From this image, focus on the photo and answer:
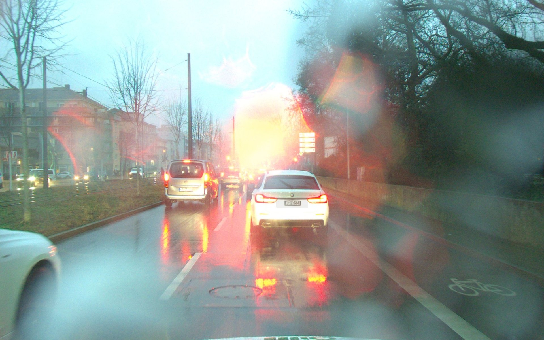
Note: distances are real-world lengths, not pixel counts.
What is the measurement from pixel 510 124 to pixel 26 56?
41.0ft

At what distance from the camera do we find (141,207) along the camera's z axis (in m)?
16.9

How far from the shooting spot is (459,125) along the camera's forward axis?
1415 centimetres

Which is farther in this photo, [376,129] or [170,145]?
[376,129]

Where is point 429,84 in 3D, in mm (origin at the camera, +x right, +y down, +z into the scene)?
(5298, -2726, 15874)

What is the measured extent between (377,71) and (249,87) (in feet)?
112

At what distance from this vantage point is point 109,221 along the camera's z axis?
41.8 feet

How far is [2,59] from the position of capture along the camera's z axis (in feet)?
36.3

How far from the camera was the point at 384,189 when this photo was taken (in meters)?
18.4

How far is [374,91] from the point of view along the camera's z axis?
26732 mm

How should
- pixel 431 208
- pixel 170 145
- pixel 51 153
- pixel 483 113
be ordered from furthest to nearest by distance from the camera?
1. pixel 51 153
2. pixel 170 145
3. pixel 483 113
4. pixel 431 208

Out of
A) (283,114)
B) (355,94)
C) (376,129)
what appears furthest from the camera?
(283,114)

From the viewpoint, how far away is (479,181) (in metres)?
12.8

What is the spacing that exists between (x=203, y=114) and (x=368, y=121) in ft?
67.9

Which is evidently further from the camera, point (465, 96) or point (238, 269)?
point (465, 96)

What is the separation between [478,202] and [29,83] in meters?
10.9

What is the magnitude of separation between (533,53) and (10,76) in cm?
1465

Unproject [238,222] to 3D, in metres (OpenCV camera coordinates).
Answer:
(-0.82, 1.13, 9.78)

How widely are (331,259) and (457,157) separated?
753 cm

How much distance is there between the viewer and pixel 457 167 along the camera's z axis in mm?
14815

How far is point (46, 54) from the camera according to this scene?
35.4 ft

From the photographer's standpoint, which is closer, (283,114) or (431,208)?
(431,208)

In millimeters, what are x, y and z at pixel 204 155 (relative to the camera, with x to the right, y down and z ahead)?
(-2723, -428, 17431)
